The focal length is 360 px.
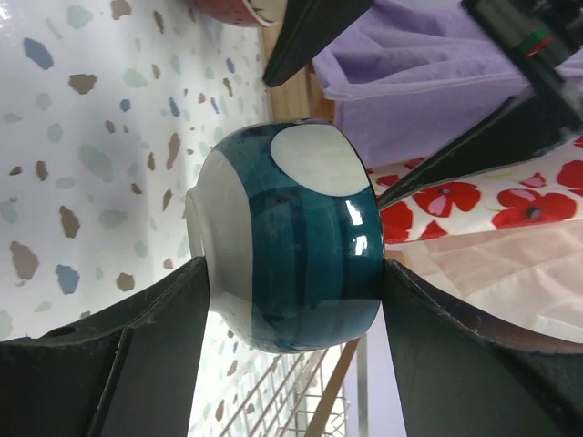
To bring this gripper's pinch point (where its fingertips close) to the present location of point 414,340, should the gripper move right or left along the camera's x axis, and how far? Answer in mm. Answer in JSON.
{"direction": "right", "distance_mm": 35}

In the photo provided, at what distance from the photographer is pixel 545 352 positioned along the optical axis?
0.048 meters

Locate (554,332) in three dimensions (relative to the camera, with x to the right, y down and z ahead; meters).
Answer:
(0.212, 0.090, 0.293)

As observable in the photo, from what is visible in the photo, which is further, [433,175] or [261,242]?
[433,175]

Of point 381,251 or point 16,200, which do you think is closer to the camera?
point 381,251

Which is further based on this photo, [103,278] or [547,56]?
[103,278]

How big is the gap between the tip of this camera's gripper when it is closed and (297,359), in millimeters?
431

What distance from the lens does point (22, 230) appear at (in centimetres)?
17.8

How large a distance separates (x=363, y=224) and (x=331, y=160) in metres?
0.027

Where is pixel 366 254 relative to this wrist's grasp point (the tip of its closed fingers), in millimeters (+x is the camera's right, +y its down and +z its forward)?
(26, -7, -19)

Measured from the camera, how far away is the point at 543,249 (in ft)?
1.239

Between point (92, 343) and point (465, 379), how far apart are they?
2.82 inches

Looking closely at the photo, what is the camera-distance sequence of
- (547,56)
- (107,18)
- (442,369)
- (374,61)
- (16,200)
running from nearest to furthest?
(442,369) → (547,56) → (16,200) → (107,18) → (374,61)

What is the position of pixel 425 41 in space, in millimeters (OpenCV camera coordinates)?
(160, -230, 446)

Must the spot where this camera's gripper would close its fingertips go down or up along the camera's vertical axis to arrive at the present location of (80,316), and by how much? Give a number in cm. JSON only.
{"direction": "down", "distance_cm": 3.6}

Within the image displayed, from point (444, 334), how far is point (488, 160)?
3.17 inches

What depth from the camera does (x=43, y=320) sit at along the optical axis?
0.188m

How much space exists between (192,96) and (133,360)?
26.6cm

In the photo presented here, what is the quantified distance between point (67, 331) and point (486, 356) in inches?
3.28

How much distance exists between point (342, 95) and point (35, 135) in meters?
0.209

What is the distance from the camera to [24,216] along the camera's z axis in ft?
0.585

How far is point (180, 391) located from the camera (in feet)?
0.358

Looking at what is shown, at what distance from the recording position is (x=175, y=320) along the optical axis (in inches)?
4.14

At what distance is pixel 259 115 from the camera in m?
0.413

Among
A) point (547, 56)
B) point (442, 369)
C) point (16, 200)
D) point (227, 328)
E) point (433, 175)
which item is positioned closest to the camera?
point (442, 369)

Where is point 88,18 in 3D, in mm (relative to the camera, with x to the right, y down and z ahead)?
(-124, -122, 209)

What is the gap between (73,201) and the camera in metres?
0.203
